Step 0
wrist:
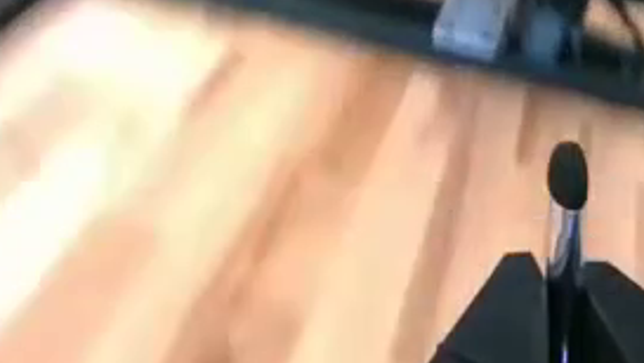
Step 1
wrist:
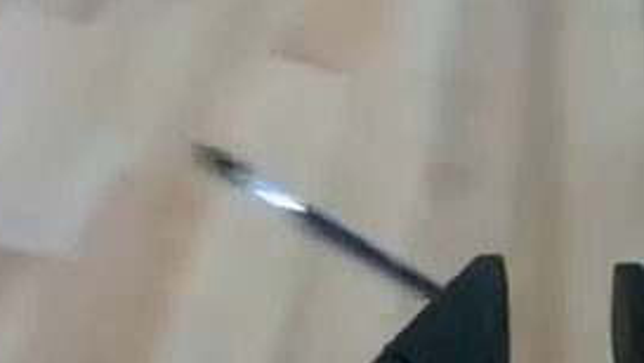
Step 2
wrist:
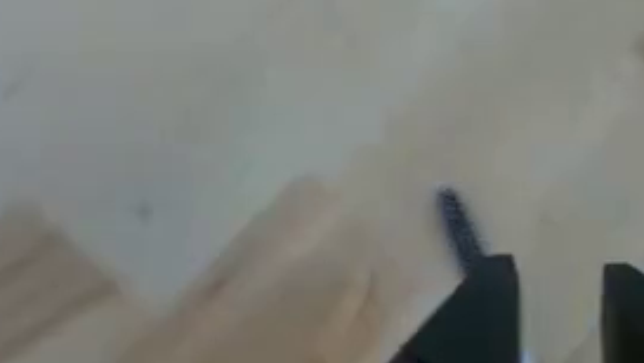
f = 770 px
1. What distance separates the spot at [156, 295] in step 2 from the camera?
0.189 m
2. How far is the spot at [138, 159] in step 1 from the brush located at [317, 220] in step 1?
0.083 m
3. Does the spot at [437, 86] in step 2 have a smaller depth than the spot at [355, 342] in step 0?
yes
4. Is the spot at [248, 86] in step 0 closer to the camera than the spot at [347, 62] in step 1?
no
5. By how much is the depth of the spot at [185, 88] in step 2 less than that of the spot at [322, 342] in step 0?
0.202 m
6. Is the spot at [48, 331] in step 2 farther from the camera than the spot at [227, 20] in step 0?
no
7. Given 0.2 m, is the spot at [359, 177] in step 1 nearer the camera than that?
no
